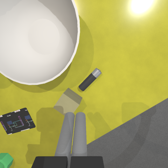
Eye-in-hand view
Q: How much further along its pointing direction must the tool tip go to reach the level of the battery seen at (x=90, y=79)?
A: 66 mm
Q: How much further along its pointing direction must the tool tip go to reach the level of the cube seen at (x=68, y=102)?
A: 46 mm
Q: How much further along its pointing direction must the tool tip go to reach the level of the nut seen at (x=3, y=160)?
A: 73 mm
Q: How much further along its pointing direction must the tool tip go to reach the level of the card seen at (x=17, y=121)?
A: 93 mm
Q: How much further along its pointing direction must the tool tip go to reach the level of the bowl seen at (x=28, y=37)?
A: 99 mm
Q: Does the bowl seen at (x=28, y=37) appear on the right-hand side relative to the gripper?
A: no
